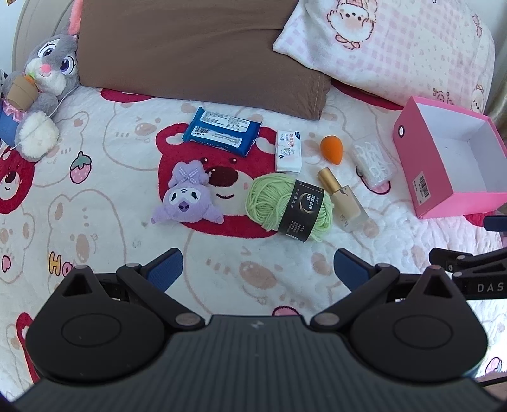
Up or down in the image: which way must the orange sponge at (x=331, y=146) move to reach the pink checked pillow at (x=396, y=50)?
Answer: Up
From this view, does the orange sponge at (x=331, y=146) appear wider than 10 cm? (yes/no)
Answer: No
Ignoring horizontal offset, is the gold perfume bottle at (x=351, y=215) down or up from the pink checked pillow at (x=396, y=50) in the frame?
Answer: Down
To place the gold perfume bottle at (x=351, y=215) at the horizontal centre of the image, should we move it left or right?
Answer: Left
